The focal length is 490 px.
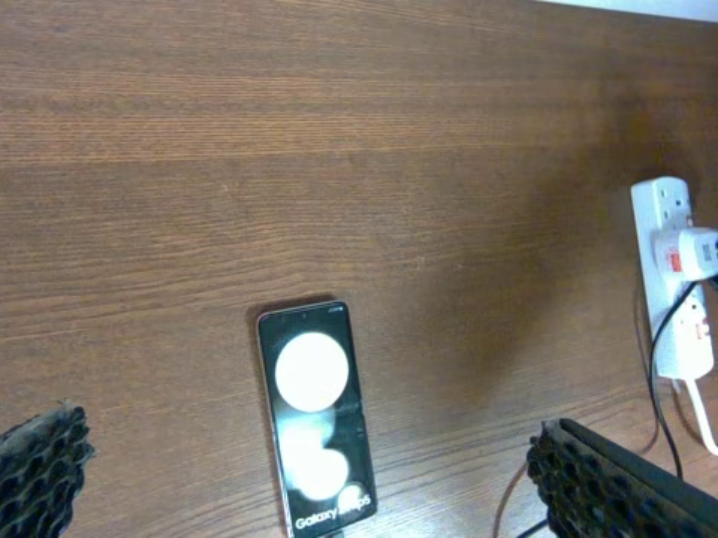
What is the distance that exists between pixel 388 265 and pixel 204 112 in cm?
18.0

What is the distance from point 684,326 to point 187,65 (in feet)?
1.719

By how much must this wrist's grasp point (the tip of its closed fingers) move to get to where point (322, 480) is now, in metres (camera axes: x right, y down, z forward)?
(-0.018, 0.118, 0.252)

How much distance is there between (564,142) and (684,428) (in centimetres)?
33.3

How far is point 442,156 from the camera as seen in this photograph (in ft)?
1.400

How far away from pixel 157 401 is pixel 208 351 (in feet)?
0.148

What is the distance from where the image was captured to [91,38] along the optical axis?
30.6 centimetres

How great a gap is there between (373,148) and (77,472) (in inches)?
13.52

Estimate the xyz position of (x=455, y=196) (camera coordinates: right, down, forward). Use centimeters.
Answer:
(8.3, -6.3, 43.0)

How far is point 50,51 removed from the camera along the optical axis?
29.4 centimetres

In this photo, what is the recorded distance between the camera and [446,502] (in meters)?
0.400

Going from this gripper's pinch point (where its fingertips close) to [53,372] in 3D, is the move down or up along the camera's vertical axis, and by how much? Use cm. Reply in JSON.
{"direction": "down", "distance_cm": 3.0}

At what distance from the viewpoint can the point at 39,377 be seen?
10.94 inches

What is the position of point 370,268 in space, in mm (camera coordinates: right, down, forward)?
(8, -1, 386)

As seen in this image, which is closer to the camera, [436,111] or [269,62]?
[269,62]

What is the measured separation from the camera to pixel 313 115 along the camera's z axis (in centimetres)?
37.5

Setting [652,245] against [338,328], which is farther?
[652,245]

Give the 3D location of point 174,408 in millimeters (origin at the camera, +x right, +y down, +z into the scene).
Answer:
(-122, 93, 312)

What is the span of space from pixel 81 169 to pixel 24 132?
0.039 m

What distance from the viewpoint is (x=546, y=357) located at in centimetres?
46.2

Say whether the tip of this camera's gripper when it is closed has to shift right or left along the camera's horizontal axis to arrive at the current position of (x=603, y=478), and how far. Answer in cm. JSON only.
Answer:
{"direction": "right", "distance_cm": 4.8}

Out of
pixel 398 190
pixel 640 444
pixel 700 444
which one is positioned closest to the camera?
pixel 398 190

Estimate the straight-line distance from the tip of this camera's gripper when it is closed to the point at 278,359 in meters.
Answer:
0.252

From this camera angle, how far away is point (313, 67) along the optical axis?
37.8cm

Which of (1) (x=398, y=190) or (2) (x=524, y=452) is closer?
(1) (x=398, y=190)

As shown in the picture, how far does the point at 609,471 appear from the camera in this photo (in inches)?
3.16

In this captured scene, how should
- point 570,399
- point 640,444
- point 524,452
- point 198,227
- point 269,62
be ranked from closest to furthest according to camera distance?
1. point 198,227
2. point 269,62
3. point 524,452
4. point 570,399
5. point 640,444
